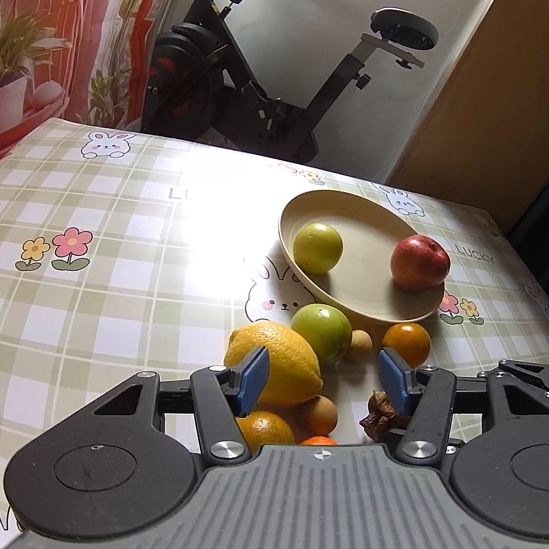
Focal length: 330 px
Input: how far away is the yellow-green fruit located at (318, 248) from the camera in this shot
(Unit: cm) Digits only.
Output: 29.2
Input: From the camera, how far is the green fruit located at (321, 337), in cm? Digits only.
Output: 23.0
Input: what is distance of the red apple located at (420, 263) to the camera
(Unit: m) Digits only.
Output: 0.315
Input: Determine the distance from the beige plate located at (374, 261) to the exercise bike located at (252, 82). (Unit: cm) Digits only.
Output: 69.1
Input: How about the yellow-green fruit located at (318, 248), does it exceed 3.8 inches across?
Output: No
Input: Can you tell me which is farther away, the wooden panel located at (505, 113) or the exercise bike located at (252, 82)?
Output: exercise bike
